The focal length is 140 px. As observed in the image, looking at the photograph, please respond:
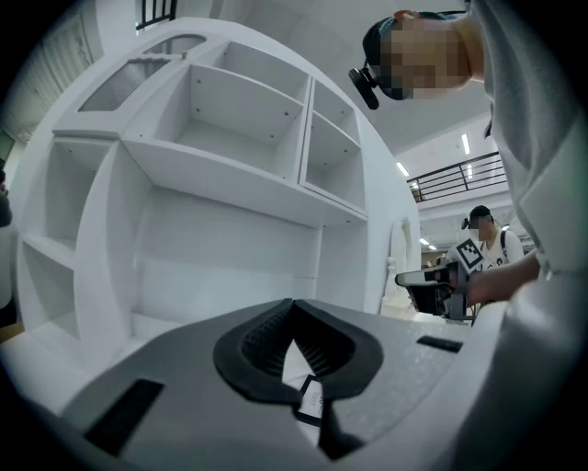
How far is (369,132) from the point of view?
110.4 cm

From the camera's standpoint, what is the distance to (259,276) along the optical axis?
51.0 cm

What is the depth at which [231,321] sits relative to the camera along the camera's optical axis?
65 millimetres

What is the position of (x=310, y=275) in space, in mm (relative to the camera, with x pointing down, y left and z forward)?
(191, -80, 620)

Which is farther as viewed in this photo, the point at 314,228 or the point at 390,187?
the point at 390,187

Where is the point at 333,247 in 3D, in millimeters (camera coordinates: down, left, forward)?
(59, -171, 570)

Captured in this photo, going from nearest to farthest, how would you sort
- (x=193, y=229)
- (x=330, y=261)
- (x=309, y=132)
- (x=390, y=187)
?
(x=309, y=132) < (x=193, y=229) < (x=330, y=261) < (x=390, y=187)

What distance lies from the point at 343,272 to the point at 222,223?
1.586 feet

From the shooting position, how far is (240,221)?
1.630 feet

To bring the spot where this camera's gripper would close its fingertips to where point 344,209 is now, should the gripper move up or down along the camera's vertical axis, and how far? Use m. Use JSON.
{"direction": "up", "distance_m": 0.126}

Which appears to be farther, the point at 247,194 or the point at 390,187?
the point at 390,187

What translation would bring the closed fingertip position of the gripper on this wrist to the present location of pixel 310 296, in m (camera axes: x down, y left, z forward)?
(0.235, -0.072, 0.493)

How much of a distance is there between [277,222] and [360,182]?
36.4 cm

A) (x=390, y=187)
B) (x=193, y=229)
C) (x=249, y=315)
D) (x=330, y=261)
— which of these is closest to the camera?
(x=249, y=315)

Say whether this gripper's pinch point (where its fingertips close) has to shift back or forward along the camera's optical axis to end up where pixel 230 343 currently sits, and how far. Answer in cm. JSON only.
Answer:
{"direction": "back", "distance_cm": 6.3}

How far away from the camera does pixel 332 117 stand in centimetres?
60.9

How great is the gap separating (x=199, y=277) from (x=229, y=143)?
19.93 inches

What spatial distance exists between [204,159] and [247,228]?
1.018 feet

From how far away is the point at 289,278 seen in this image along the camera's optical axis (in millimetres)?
569

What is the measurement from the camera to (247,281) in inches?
19.10

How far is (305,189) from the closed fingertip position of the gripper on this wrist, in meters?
0.27

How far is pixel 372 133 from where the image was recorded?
1.14 metres

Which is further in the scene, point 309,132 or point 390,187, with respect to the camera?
point 390,187

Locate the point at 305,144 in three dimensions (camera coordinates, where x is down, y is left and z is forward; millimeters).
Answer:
(-244, -33, 340)

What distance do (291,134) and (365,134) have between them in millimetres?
1077

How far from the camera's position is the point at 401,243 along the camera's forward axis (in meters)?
1.12

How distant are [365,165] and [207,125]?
653mm
